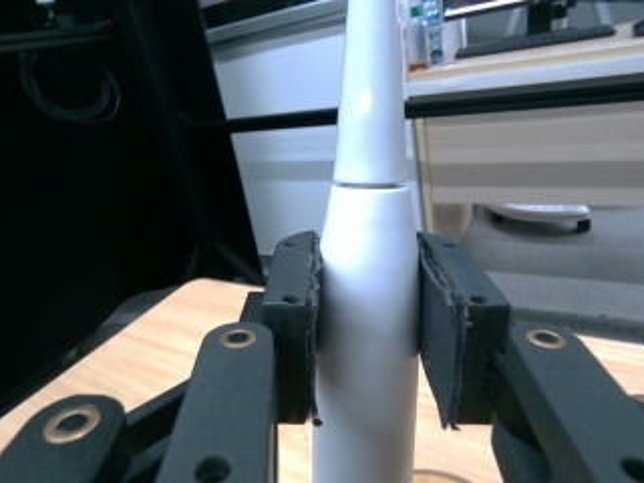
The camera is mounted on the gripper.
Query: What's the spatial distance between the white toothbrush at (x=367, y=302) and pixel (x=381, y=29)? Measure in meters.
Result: It comes to 0.057 m.
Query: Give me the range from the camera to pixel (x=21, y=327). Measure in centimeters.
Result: Pixel (x=21, y=327) sits about 119.2 cm away.
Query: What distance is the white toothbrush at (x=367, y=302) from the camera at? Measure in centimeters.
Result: Roughly 9.2 cm from the viewpoint.
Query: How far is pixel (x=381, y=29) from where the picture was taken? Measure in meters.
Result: 0.090 m from the camera.
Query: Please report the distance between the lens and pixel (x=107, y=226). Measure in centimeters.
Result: Around 137.2 cm.
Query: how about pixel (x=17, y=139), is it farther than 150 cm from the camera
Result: no
